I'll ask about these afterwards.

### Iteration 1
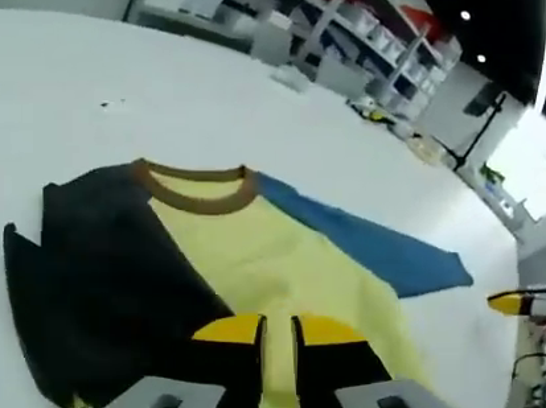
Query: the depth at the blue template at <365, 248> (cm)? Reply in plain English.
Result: It's roughly 33.0 centimeters from the lens.
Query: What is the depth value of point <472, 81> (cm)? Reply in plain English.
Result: It's 406.5 centimeters away.
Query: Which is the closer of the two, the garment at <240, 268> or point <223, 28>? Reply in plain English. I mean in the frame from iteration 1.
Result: The nearer one is the garment at <240, 268>.

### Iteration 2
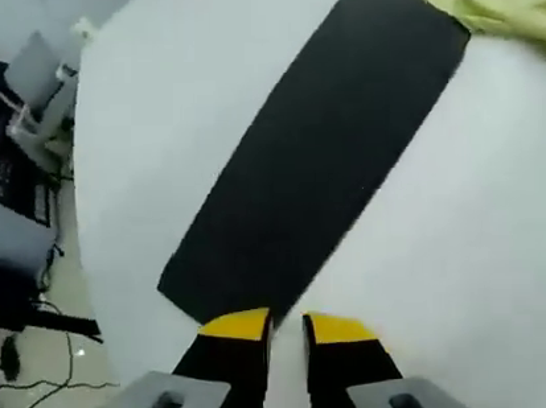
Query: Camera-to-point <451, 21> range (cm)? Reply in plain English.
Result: 18.2 centimeters, roughly.
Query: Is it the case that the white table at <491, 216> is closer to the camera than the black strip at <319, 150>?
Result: Yes.
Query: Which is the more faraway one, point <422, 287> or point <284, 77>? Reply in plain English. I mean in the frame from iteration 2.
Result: point <284, 77>

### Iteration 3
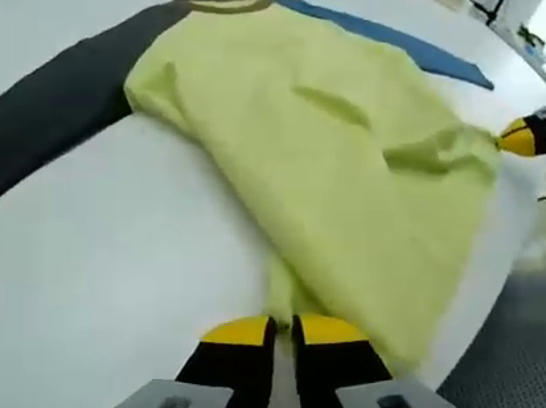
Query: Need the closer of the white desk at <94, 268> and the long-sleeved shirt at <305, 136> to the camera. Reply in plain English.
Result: That would be the white desk.
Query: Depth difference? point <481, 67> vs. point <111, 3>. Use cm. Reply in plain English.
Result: Depth difference is 18.2 centimeters.
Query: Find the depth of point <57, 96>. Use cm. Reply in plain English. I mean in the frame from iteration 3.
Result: Depth: 17.0 centimeters.
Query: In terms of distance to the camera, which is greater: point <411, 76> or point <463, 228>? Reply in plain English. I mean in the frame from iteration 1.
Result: Point <411, 76> is the more distant one.
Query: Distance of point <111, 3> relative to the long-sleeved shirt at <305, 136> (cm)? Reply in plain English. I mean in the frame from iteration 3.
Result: Close to 35.4 centimeters.
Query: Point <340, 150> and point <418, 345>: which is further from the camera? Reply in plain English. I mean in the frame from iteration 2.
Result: point <340, 150>
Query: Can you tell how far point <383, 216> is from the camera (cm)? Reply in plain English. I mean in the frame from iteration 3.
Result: Estimated at 16.2 centimeters.
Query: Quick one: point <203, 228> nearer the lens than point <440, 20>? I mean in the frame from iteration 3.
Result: Yes.
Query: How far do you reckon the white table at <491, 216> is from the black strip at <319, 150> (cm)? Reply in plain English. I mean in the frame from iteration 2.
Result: Straight line: 12.3 centimeters.
